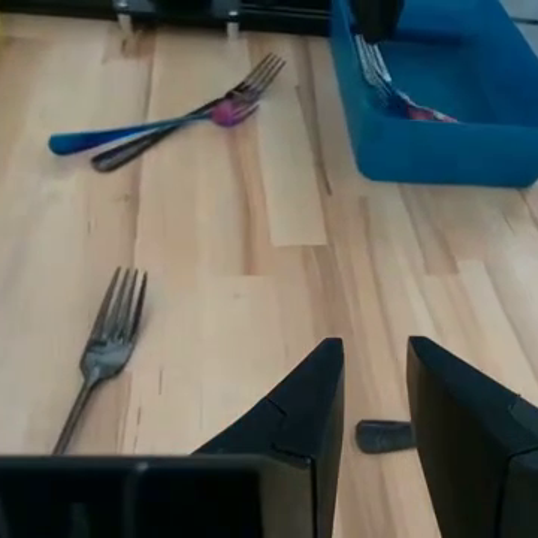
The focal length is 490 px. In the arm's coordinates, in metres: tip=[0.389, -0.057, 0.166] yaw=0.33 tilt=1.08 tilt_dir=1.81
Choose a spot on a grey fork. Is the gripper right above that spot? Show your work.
Grey fork: at (250, 88)
Going straight down, the gripper lands at: (296, 534)
Gap right in the picture ~ -0.067 m
Gap up in the picture ~ 0.371 m
Picture right, in the arm's axes = (cos(yaw), sin(yaw)) = (cos(0.33), sin(0.33)) = (0.946, 0.324)
Picture up, in the arm's axes = (-sin(yaw), cos(yaw)) = (-0.324, 0.946)
Move = gap right * picture right + gap up * picture up = -0.067 * (0.946, 0.324) + 0.371 * (-0.324, 0.946) = (-0.184, 0.329) m
Target = tip + move = (0.389, -0.057) + (-0.184, 0.329) = (0.205, 0.272) m
Distance to move = sqrt((-0.184)**2 + 0.329**2) = 0.377 m
Lined up (within 0.02 m)? 0.377 >= 0.02, so no
